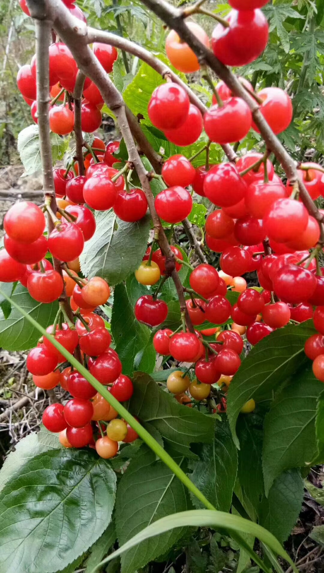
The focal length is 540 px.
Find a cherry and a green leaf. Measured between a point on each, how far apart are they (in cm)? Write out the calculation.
Cherry: at (240, 38), depth: about 15.3 cm
Green leaf: at (291, 427), depth: about 24.1 cm
Difference in the image plane: about 13.8 cm
Depth difference = 24.1 - 15.3 = 8.8 cm
Total distance = sqrt(difference in the image plane^2 + depth difference^2) = sqrt(13.8^2 + 8.8^2) = 16.4 cm
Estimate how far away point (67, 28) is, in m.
0.184
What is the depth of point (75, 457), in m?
0.282
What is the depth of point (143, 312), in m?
0.235
